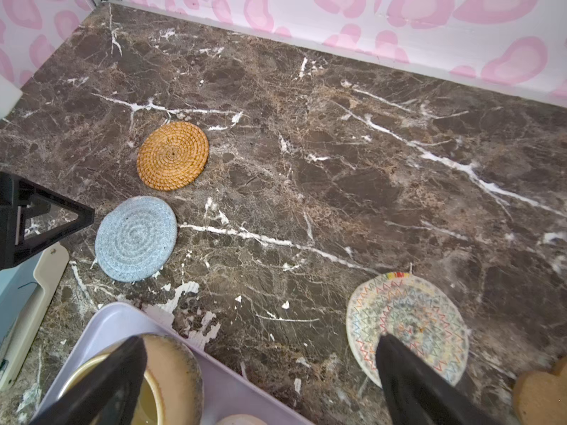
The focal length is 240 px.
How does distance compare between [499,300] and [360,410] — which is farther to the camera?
[499,300]

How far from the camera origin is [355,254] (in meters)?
0.274

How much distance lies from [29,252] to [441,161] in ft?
1.388

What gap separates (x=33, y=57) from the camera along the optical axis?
1.457 ft

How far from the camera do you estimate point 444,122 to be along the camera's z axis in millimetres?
330

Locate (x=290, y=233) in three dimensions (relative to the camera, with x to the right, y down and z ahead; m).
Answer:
(0.007, 0.023, 0.285)

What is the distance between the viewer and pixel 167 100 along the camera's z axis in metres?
0.367

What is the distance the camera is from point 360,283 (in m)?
0.265

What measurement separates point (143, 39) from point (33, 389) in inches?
20.55

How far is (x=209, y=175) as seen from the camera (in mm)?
317

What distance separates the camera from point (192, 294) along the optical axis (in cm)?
26.5

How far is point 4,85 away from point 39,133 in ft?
0.886

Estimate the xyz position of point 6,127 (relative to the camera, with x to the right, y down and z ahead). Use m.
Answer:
(-0.480, -0.139, 0.364)

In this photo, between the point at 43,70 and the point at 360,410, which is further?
the point at 43,70

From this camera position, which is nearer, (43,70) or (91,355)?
(91,355)

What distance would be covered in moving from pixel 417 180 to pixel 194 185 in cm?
27.9

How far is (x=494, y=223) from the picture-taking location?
0.927ft
